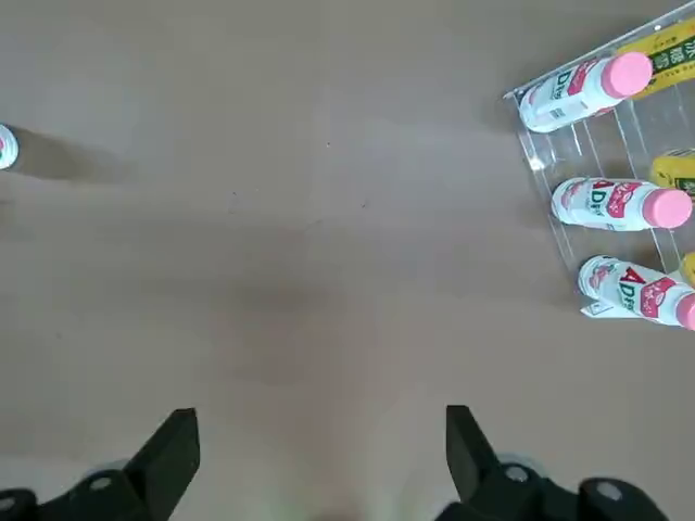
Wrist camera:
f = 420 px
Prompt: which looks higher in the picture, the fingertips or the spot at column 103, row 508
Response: the fingertips

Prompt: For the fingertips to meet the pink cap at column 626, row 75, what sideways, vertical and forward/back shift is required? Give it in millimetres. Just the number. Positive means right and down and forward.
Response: [+273, -204, +270]

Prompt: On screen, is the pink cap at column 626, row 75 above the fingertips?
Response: yes

